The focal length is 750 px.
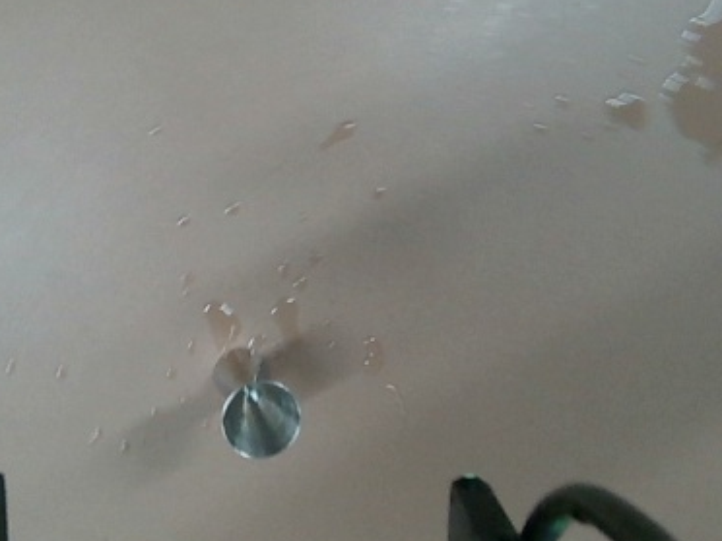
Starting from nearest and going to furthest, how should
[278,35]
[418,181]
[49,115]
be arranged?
1. [49,115]
2. [278,35]
3. [418,181]

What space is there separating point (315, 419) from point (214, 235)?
0.161m

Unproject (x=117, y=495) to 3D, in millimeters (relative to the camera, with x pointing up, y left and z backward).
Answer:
(-167, 181, -548)

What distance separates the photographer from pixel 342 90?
0.562 meters

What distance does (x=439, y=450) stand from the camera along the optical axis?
0.608m

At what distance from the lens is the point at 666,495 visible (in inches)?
26.09

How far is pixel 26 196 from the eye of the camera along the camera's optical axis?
0.511 metres

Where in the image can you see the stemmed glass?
(259, 421)

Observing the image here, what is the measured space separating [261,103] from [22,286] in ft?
0.715

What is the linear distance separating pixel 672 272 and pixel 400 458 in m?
0.270

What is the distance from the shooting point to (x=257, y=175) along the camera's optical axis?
55.1 centimetres

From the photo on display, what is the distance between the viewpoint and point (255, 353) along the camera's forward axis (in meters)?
0.564

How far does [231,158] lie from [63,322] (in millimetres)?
172

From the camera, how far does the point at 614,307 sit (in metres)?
0.635

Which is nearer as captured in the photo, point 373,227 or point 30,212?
point 30,212

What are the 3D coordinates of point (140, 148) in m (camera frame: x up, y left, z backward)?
(0.089, 0.160, -0.528)

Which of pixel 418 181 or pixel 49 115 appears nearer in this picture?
pixel 49 115

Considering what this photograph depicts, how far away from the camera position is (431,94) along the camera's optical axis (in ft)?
1.902
